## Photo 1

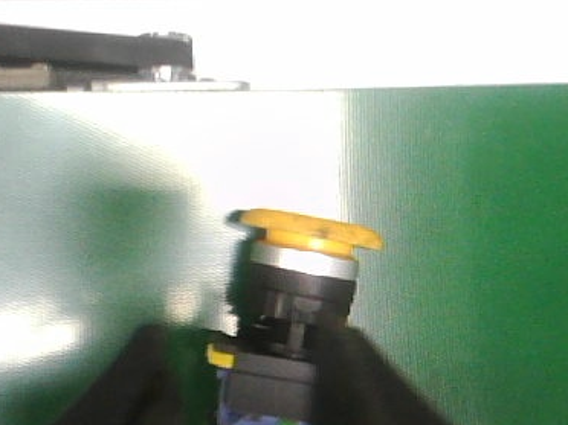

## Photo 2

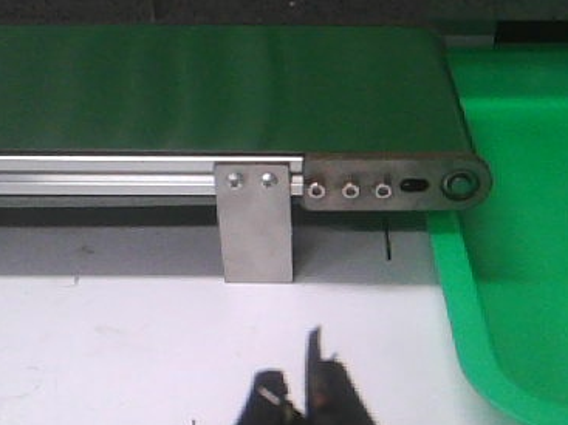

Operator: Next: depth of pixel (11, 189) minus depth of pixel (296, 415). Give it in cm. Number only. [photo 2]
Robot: 25
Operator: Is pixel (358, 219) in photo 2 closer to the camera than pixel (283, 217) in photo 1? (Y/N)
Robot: N
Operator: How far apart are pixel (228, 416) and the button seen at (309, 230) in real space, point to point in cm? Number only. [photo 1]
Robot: 5
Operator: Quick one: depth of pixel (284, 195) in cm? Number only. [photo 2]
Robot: 34
